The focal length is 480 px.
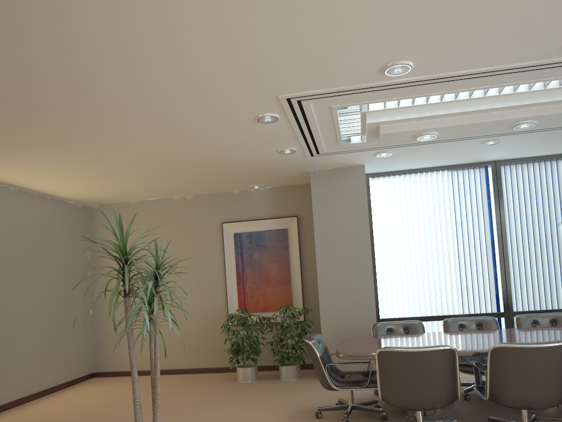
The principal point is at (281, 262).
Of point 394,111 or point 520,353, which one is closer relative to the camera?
point 520,353

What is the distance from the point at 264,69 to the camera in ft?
11.9

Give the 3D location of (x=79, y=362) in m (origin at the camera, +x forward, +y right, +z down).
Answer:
(8.16, -3.39, 1.69)

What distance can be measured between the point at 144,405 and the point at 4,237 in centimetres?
303

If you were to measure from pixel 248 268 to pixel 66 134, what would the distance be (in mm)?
3919

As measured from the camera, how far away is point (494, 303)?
287 inches

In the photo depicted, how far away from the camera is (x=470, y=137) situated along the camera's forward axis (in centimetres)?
580

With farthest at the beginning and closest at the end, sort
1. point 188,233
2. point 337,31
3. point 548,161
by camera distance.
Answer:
point 188,233
point 548,161
point 337,31

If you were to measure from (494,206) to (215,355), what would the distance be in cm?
502

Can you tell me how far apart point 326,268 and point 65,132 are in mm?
3819

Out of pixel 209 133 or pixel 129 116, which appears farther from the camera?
pixel 209 133

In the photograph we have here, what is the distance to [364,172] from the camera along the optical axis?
6.93m

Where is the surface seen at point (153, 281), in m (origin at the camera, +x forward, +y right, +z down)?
(3.26, -0.86, 0.13)

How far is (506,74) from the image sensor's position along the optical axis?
13.1 ft

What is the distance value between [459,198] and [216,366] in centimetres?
477

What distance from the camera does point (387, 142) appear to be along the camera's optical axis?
516cm

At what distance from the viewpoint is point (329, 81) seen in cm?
392

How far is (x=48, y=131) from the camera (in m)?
4.65

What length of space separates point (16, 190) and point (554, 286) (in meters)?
7.98

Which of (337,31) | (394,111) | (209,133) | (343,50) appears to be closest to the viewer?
(337,31)

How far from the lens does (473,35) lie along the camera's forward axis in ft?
10.9

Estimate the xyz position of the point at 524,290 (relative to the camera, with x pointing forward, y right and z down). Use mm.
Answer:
(7232, 3645, 416)

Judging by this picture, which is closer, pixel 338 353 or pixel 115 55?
pixel 115 55
